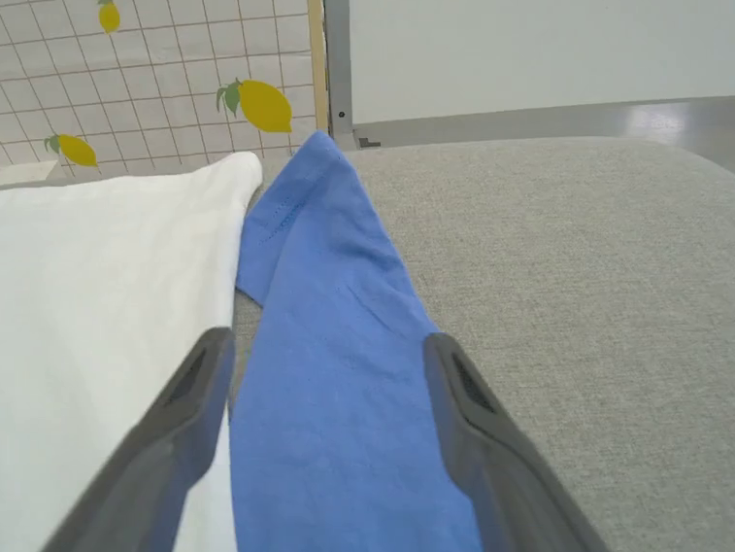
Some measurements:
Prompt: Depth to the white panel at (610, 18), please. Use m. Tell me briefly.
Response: The distance from the camera to the white panel at (610, 18) is 0.912 m.

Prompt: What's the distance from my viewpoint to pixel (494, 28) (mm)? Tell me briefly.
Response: Along the camera's viewing axis, pixel (494, 28) is 894 mm out.

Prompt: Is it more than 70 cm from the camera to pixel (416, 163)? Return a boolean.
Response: False

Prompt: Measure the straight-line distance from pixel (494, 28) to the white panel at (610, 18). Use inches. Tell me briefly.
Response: Measured in 3D, the distance from pixel (494, 28) to the white panel at (610, 18) is 8.1 in.

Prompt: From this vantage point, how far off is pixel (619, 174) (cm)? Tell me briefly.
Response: The estimated depth of pixel (619, 174) from the camera is 32.1 cm.

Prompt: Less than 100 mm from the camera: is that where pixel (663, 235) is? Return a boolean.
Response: False

